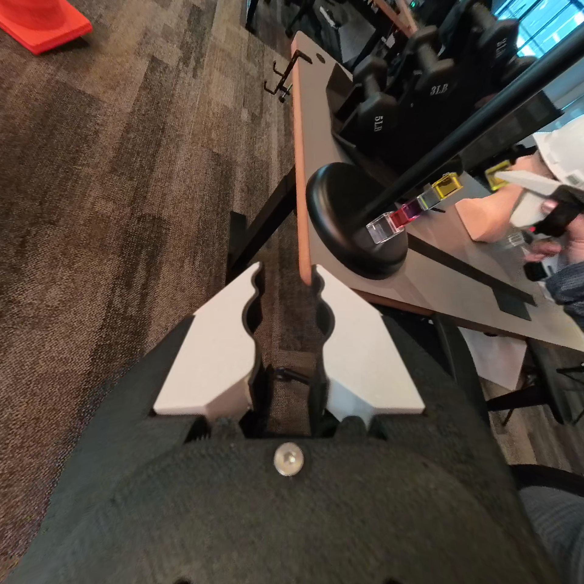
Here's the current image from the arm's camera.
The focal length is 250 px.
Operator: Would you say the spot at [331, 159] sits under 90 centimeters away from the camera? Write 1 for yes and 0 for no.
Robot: 1
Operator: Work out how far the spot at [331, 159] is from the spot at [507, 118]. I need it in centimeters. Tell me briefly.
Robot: Roughly 115.8 centimeters.
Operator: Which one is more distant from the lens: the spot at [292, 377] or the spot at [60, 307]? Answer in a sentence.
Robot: The more distant is the spot at [292, 377].
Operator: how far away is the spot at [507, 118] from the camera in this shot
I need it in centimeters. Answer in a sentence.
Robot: I'd say 109.0 centimeters.
